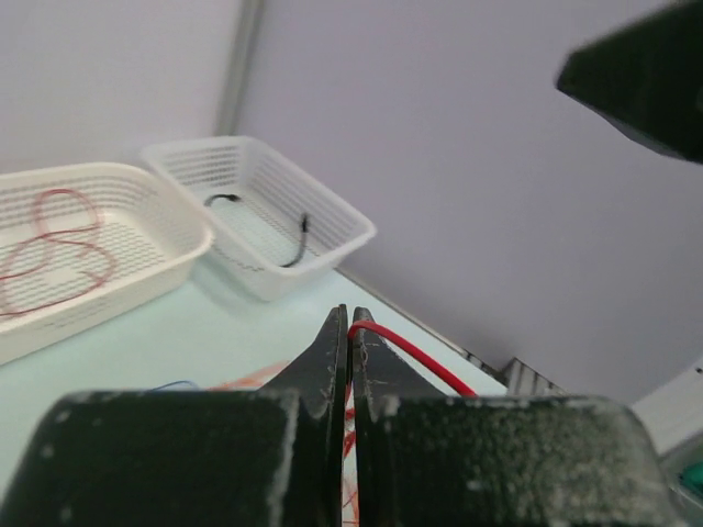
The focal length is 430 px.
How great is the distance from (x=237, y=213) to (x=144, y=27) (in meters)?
0.330

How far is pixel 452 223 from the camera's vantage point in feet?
2.460

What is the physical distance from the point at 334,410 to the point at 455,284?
29.58 inches

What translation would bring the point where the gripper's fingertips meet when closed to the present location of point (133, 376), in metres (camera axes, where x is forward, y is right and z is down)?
(0.352, -0.259, 0.111)

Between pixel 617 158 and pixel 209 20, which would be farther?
pixel 209 20

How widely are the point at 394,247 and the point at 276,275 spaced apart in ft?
0.980

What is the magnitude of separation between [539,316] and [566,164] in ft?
0.871

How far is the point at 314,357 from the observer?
0.324 ft

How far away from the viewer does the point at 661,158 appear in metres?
0.575

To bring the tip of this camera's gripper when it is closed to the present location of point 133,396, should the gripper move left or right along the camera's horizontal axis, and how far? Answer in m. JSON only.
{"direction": "left", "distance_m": 0.016}

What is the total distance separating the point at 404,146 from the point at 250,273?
336 millimetres

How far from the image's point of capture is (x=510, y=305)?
76.2cm

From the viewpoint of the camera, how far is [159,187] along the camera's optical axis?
0.660 meters

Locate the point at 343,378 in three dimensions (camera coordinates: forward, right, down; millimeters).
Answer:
(89, -3, 23)

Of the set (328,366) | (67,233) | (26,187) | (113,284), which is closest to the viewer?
(328,366)

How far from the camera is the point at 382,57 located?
69.0 cm

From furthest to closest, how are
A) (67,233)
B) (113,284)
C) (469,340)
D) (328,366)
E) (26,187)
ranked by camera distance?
(469,340)
(67,233)
(26,187)
(113,284)
(328,366)

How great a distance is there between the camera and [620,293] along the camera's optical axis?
0.670 m

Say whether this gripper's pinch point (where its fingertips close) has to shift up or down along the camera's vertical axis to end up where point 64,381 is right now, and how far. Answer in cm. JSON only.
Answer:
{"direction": "down", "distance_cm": 10.9}

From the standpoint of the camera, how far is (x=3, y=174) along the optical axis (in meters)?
0.557

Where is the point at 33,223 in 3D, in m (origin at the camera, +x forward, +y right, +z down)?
(0.597, -0.452, -0.061)

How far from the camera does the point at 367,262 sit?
0.863 m

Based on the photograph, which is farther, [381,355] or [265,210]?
[265,210]

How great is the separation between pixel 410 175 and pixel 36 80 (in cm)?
54.3

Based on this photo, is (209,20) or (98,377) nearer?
(98,377)

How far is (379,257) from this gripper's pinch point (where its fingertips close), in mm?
697

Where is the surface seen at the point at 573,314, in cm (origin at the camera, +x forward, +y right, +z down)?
(71.7, 36.8, 8.1)
